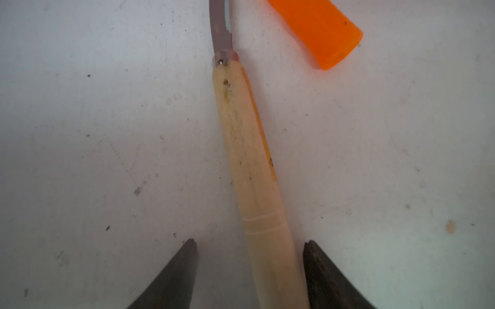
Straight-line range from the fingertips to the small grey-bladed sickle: 0.134 meters.
